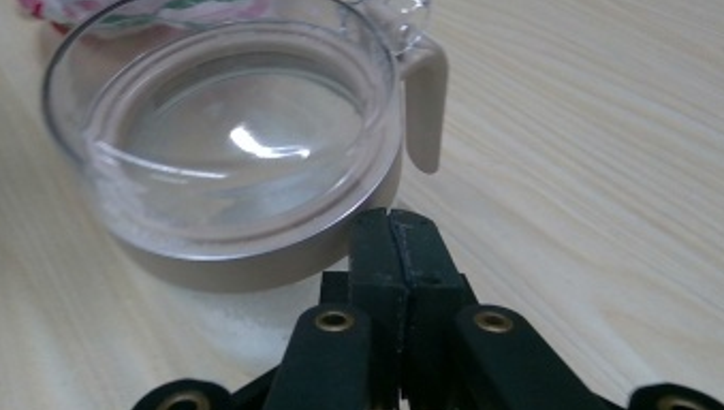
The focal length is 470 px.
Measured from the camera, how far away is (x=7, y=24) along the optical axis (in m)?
0.306

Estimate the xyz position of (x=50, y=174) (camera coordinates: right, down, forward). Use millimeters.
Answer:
(-157, -16, 227)

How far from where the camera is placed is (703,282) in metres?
0.186

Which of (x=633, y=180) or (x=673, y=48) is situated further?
(x=673, y=48)

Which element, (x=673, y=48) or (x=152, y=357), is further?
(x=673, y=48)

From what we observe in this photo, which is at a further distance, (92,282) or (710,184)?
(710,184)

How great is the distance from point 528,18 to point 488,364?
282 millimetres

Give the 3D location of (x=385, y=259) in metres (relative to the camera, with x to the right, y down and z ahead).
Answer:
(0.004, 0.010, 0.084)

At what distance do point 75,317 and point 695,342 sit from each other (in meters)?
0.239

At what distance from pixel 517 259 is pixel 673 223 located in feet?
0.236

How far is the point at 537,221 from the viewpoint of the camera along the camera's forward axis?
0.672 ft

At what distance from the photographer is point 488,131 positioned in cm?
23.7

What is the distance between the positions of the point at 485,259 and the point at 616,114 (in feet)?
0.377

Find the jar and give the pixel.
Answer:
(225,144)

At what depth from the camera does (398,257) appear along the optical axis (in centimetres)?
8.6

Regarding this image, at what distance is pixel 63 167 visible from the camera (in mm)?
230

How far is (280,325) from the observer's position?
0.179m

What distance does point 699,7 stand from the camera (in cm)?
29.5
